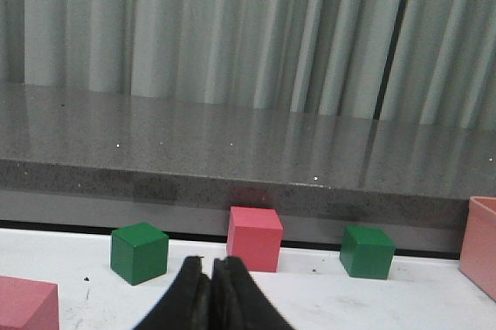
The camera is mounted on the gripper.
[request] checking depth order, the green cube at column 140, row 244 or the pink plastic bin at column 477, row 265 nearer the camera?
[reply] the green cube
